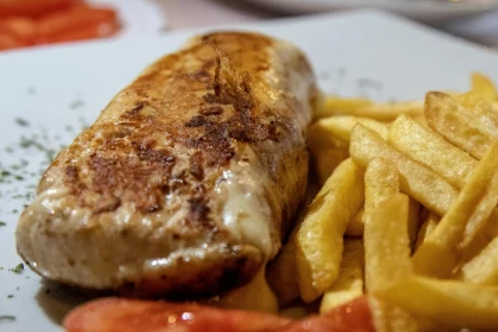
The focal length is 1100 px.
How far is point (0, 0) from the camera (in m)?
0.66
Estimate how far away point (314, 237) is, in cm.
35.0
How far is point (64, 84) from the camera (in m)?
0.48
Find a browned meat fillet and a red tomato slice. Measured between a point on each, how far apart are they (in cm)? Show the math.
Browned meat fillet: pixel (179, 175), depth ≈ 34.7 cm
Red tomato slice: pixel (166, 314), depth ≈ 31.3 cm
Gap in the image plane ≈ 4.0 cm
Depth gap = 34.7 − 31.3 = 3.4 cm
Total distance = √(gap in the image plane² + depth gap²) = √(4.0² + 3.4²) = 5.2 cm
